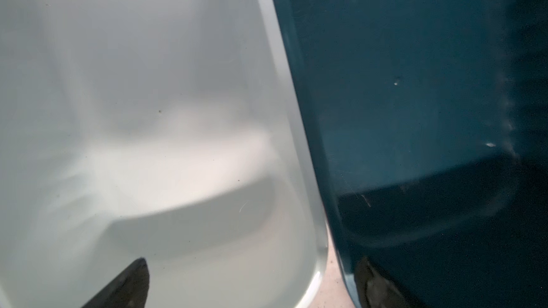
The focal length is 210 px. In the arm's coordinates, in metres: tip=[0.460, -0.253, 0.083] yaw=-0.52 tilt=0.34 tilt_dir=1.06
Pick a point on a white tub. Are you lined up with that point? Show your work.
White tub: pixel (131, 145)
Where the gripper would land: (248, 203)
Offset right in the image ≈ -0.086 m
Offset up in the image ≈ 0.042 m
Image right, in the arm's axes = (cos(yaw), sin(yaw)) = (cos(-0.52), sin(-0.52)) = (0.868, -0.497)
Image up, in the arm's axes = (-sin(yaw), cos(yaw)) = (0.497, 0.868)
Move = offset right × image right + offset up × image up = -0.086 × (0.868, -0.497) + 0.042 × (0.497, 0.868) = (-0.054, 0.079) m
Goal = tip + move = (0.460, -0.253) + (-0.054, 0.079) = (0.406, -0.174) m
Distance to move = √((-0.054)² + 0.079²) = 0.096 m
Lined up (within 0.02 m)? 0.096 ≥ 0.02, so no
